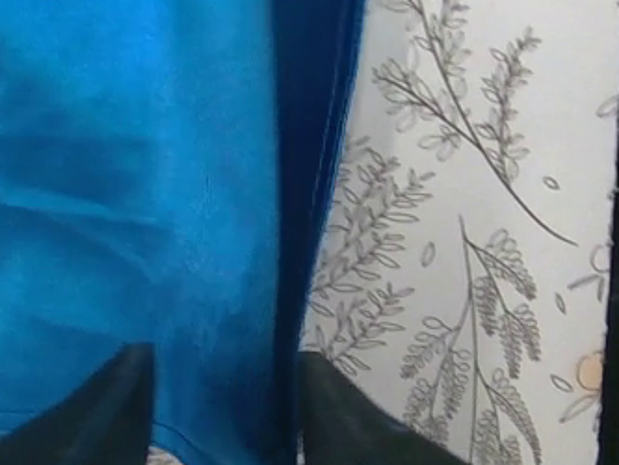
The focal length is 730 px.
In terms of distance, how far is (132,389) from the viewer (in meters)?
0.118

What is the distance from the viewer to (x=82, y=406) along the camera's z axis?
0.338 feet

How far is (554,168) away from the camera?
0.181m

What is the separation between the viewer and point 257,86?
5.75 inches

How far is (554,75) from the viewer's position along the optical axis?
0.584 feet

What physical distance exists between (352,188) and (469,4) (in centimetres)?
4.9

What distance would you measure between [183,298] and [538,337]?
90 millimetres

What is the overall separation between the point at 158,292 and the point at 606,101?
11.4 cm

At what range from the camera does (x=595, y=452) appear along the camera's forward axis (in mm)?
196

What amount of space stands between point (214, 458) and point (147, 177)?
64 millimetres

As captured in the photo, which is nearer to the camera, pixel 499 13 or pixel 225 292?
pixel 225 292

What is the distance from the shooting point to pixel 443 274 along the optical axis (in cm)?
18.2

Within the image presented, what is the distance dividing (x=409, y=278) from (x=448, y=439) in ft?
0.146

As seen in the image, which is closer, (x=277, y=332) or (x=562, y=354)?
(x=277, y=332)

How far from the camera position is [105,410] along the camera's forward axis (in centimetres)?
10.2

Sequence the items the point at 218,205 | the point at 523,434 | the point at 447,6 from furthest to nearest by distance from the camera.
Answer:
1. the point at 523,434
2. the point at 447,6
3. the point at 218,205

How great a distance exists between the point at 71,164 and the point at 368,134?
6.8 centimetres

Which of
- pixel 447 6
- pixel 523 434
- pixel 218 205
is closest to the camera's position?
pixel 218 205

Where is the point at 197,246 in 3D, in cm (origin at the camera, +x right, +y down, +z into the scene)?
(-2.4, 0.3, 15.6)

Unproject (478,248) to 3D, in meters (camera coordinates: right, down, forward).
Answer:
(0.041, 0.004, 0.182)

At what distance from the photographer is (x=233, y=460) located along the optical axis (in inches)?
6.13

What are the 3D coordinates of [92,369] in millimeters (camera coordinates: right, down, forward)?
(-51, 32, 166)

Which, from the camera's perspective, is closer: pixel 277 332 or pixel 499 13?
pixel 277 332
